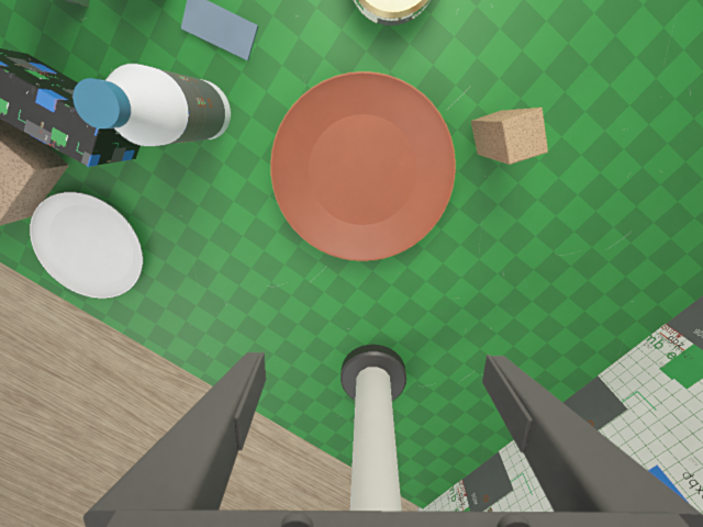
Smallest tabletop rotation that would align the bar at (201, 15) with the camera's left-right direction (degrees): 24
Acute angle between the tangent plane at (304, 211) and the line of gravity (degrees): 64
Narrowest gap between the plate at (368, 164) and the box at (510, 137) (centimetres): 2.7
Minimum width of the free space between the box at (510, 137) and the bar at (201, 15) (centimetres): 23.4
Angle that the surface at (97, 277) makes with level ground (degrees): 0
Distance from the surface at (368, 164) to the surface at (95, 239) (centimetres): 35.0
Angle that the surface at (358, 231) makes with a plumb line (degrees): 67
